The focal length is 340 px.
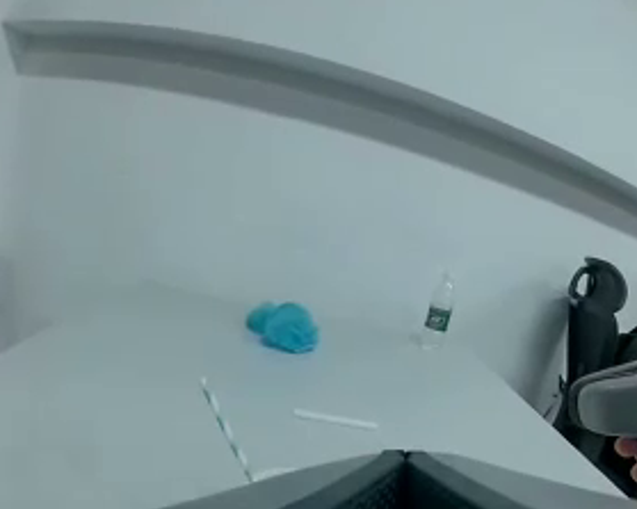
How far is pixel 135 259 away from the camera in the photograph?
1161 mm

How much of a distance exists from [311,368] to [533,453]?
17.42 inches

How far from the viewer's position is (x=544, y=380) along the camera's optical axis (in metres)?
1.228

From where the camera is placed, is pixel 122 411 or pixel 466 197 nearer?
pixel 122 411

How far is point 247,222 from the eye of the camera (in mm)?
1150

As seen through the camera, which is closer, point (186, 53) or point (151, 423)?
point (151, 423)

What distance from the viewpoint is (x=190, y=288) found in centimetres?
116.9

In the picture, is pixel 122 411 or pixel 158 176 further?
pixel 158 176

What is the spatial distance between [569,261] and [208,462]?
4.669 feet

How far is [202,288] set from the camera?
1170 millimetres

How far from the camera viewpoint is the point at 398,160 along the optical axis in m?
1.129

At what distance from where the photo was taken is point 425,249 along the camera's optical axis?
116.2 centimetres

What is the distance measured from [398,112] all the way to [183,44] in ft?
2.407

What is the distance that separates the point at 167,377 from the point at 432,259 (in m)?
0.923

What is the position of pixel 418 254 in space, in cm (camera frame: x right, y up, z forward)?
(34.6, 0.4, 116.3)

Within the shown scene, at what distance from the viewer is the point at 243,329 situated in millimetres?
797

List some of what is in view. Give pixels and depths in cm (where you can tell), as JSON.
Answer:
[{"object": "white straw", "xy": [341, 421], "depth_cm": 49.3}, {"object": "striped straw", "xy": [220, 418]}]

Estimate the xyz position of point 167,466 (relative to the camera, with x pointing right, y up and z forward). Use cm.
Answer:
(-18.1, -23.2, 34.6)
